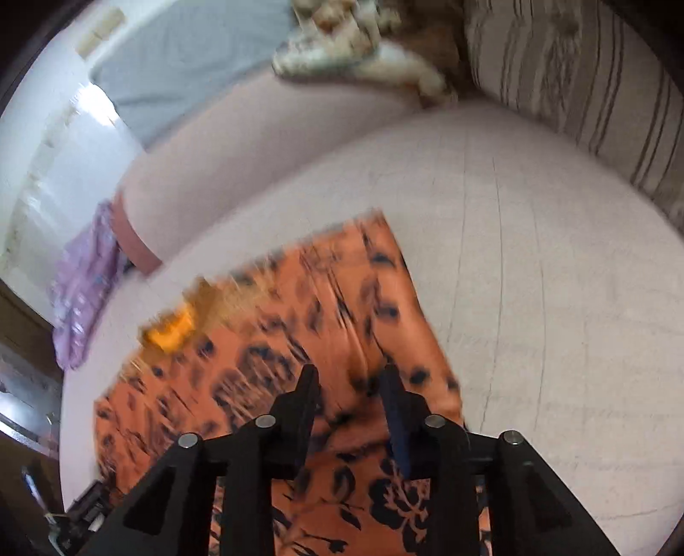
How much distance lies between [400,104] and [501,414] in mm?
497

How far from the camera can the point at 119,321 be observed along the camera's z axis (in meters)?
0.42

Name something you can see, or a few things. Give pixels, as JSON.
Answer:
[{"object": "striped cushion", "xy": [590, 85]}]

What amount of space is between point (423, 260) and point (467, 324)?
7.0 cm

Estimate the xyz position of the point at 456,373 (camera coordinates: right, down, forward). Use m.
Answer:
(0.074, 0.060, 0.151)

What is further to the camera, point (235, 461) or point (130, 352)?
point (130, 352)

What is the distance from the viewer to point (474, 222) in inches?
8.69

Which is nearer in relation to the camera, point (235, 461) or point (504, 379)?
point (235, 461)

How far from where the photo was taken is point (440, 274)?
0.20 m

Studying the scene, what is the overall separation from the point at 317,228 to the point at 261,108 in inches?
10.97

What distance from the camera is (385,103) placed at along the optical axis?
1.328ft

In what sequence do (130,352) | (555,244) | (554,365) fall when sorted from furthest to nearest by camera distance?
(130,352) → (555,244) → (554,365)

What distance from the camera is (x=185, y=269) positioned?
408 mm

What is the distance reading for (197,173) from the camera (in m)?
0.42

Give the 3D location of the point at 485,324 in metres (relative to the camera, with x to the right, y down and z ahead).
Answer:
(0.098, 0.031, 0.161)

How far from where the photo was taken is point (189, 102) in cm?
40.6

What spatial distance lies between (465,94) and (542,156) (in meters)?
0.28

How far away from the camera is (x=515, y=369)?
0.440 feet
